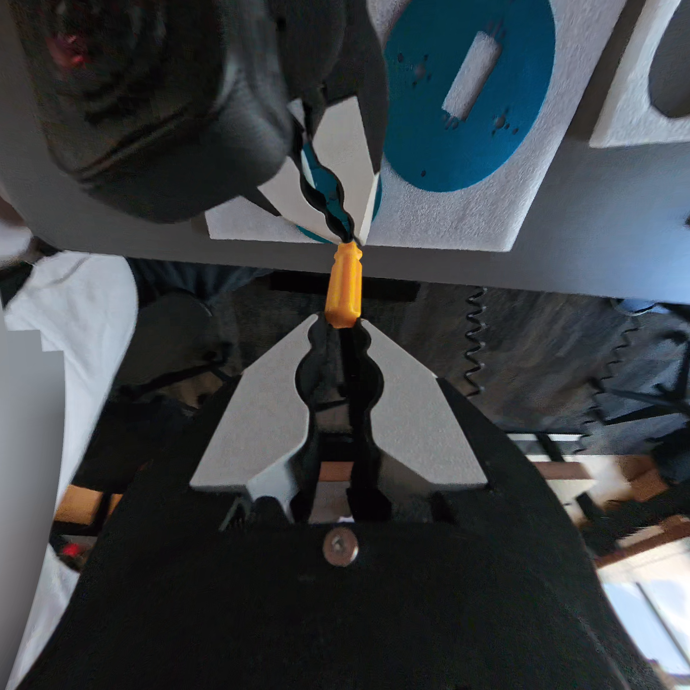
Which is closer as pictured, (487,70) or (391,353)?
(391,353)

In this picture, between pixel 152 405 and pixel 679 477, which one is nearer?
pixel 152 405

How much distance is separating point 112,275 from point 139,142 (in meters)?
0.369

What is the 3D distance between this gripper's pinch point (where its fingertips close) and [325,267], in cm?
14.5

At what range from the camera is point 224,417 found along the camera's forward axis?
8.0 centimetres

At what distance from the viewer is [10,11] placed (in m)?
0.163

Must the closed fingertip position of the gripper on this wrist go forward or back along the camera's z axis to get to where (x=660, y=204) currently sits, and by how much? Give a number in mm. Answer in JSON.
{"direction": "forward", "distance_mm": 115}

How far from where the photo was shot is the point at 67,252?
0.924 feet

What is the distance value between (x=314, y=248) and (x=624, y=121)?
0.823 ft

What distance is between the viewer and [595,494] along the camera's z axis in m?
2.736

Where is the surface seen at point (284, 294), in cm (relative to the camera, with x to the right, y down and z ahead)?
(-23.0, -19.1, 110.2)

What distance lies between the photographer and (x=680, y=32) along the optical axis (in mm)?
192

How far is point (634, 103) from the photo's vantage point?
206mm

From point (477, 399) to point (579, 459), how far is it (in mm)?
1351

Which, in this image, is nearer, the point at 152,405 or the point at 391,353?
the point at 391,353

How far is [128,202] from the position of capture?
6.1cm

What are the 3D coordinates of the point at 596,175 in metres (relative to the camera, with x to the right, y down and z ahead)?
(0.215, -0.145, 0.248)

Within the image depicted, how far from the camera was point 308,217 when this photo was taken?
0.175m

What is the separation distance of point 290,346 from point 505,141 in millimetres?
239

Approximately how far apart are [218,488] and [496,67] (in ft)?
0.926

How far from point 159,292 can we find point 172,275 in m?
0.039

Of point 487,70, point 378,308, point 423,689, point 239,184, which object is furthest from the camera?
point 378,308

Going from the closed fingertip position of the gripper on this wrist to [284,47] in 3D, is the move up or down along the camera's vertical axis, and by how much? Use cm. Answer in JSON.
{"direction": "up", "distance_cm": 9.1}

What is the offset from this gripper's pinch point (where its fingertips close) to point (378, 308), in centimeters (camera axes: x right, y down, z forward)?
(13.8, -13.5, 102.0)

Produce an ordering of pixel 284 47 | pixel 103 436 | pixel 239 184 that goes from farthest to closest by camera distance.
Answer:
1. pixel 103 436
2. pixel 284 47
3. pixel 239 184

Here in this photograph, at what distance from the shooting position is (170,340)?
444 millimetres

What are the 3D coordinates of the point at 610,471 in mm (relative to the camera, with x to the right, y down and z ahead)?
(2203, 1053, 2407)
